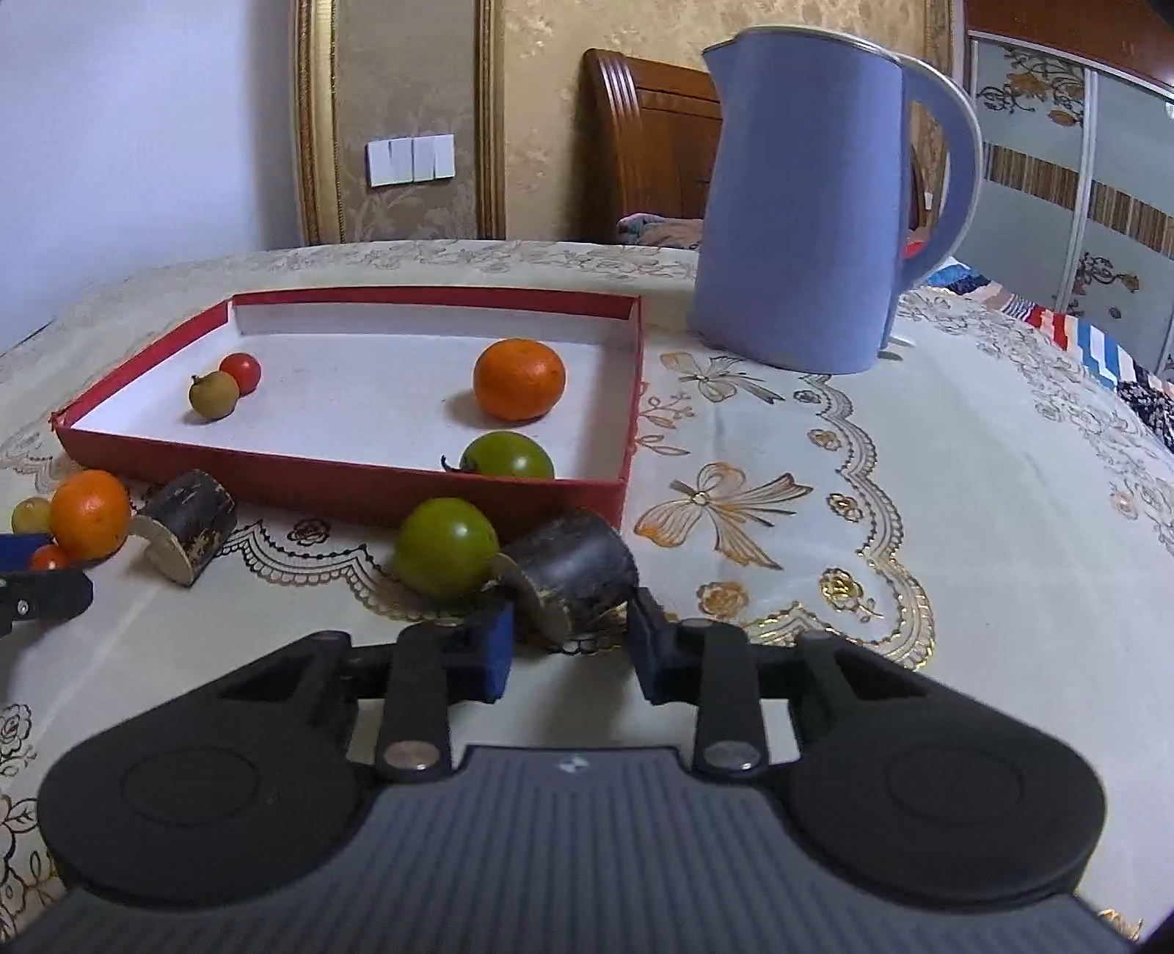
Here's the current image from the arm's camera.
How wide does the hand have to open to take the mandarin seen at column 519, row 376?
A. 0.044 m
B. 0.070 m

A.

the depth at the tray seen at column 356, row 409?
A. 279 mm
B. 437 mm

A.

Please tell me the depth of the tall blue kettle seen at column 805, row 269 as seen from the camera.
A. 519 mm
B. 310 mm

B.

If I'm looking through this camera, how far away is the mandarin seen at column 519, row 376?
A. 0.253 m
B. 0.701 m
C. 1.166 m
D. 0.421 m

A.

